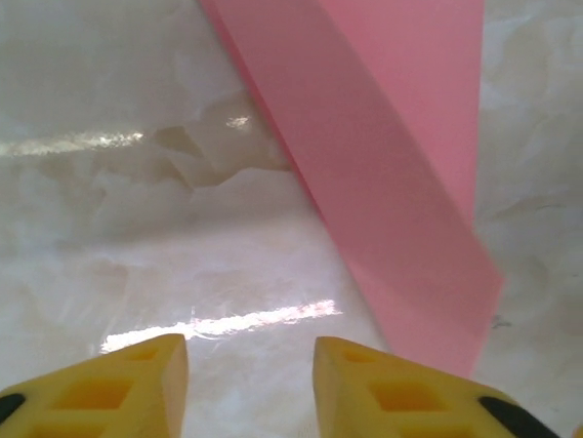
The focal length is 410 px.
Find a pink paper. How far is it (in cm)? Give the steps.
Pixel: (385, 198)
Edges: (304, 181), (475, 87)
Span in pixels = sqrt((475 - 304)^2 + (181 - 87)^2) = 195 px
Actual span: about 6.7 cm
Depth = focal length * actual span / span in pixels = 410 * 6.7 / 195 = 14.1 cm
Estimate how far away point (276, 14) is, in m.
0.121
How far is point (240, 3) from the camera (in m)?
0.119
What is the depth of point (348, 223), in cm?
14.0
